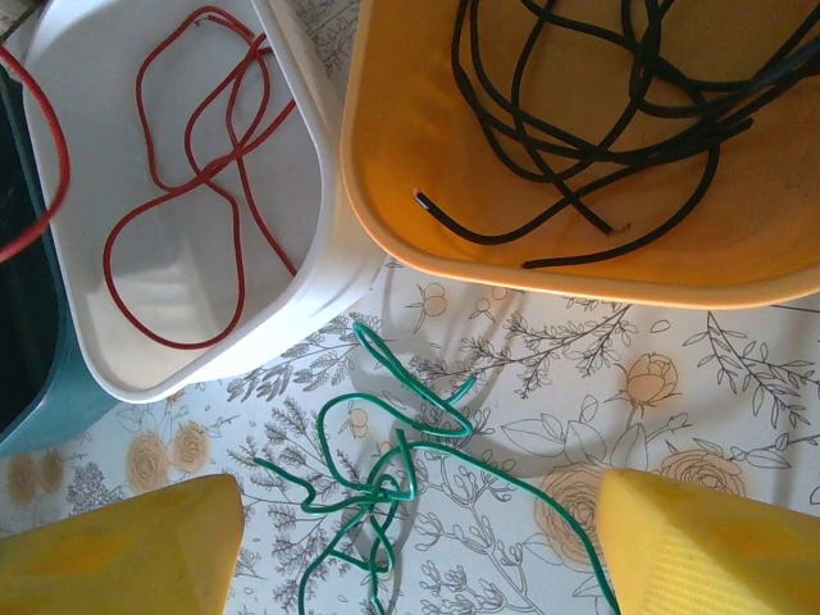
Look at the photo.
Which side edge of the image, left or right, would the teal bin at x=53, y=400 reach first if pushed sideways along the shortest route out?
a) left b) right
a
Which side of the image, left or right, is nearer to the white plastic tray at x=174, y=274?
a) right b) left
b
